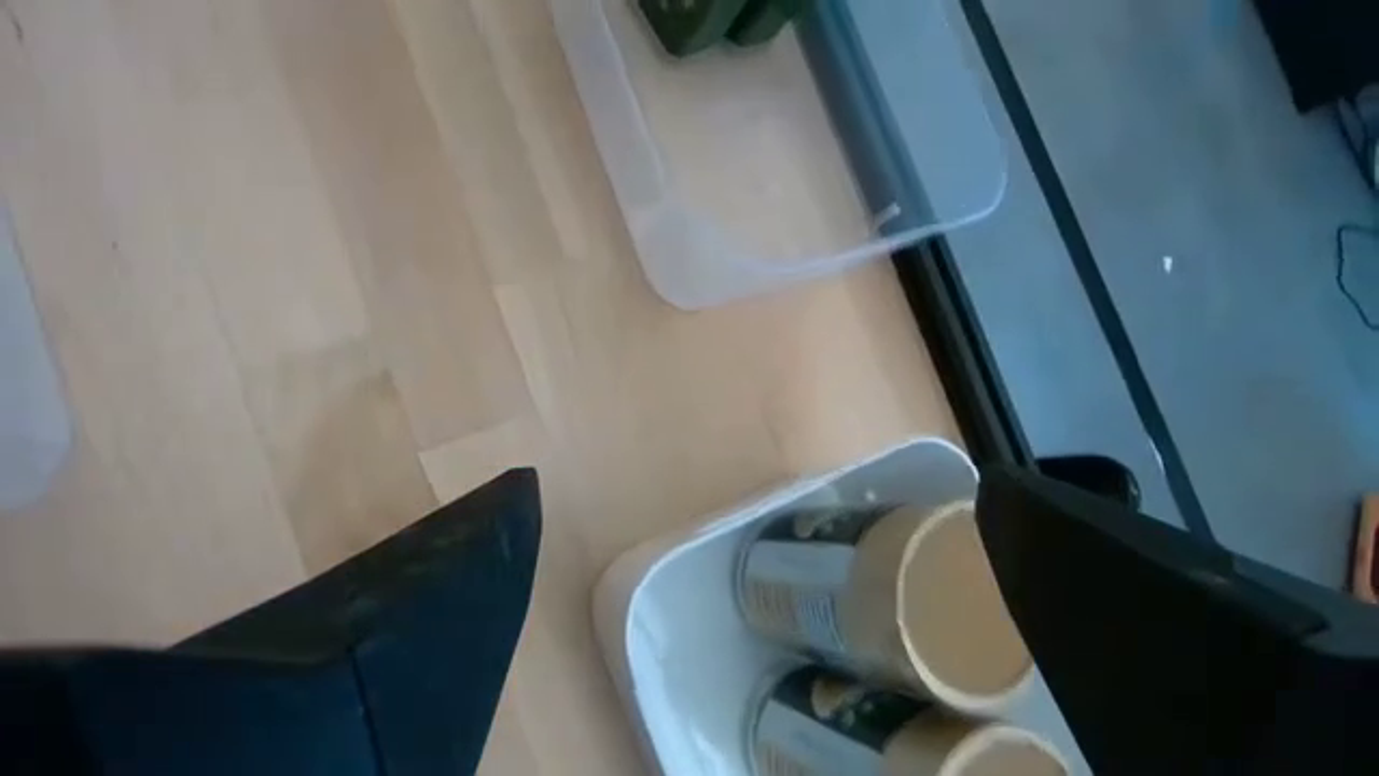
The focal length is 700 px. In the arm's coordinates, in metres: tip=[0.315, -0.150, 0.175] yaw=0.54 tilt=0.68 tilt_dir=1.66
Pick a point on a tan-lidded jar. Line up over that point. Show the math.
Tan-lidded jar: pixel (869, 589)
Where the gripper would land: (563, 540)
Offset right in the image ≈ 0.072 m
Offset up in the image ≈ -0.016 m
Image right, in the arm's axes = (cos(yaw), sin(yaw)) = (cos(0.54), sin(0.54)) = (0.858, 0.514)
Image up, in the arm's axes = (-sin(yaw), cos(yaw)) = (-0.514, 0.858)
Move = offset right * image right + offset up * image up = 0.072 * (0.858, 0.514) + (-0.016) * (-0.514, 0.858) = (0.070, 0.023) m
Target = tip + move = (0.315, -0.150) + (0.070, 0.023) = (0.385, -0.127) m
Length of the move = sqrt(0.070^2 + 0.023^2) = 0.074 m
Lined up already (within 0.02 m)? 0.074 >= 0.02, so no
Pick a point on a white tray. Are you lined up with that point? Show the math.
White tray: pixel (686, 658)
Where the gripper would land: (563, 540)
Offset right in the image ≈ 0.050 m
Offset up in the image ≈ -0.045 m
Image right, in the arm's axes = (cos(yaw), sin(yaw)) = (cos(0.54), sin(0.54)) = (0.858, 0.514)
Image up, in the arm's axes = (-sin(yaw), cos(yaw)) = (-0.514, 0.858)
Move = offset right * image right + offset up * image up = 0.050 * (0.858, 0.514) + (-0.045) * (-0.514, 0.858) = (0.066, -0.013) m
Target = tip + move = (0.315, -0.150) + (0.066, -0.013) = (0.381, -0.163) m
Length of the move = sqrt(0.066^2 + (-0.013)^2) = 0.067 m
Lined up (within 0.02 m)? 0.067 >= 0.02, so no
